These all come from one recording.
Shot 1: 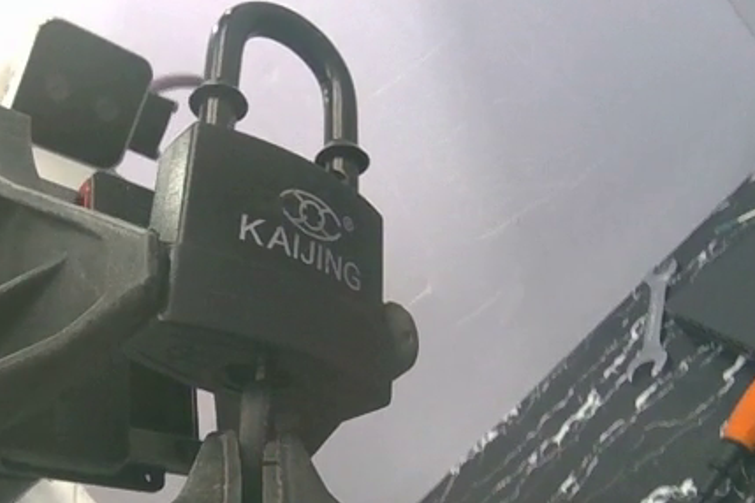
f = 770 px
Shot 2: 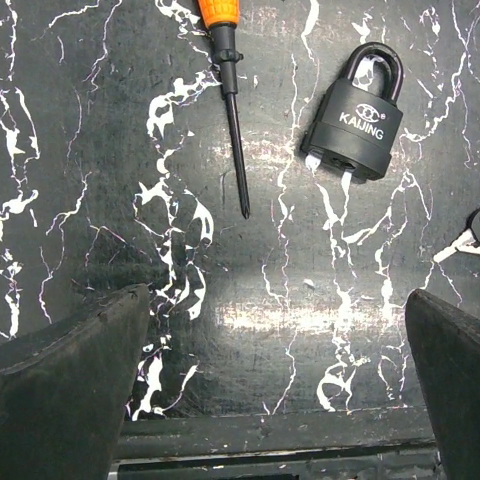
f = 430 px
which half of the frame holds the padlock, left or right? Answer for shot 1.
Left
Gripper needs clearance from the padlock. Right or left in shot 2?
Left
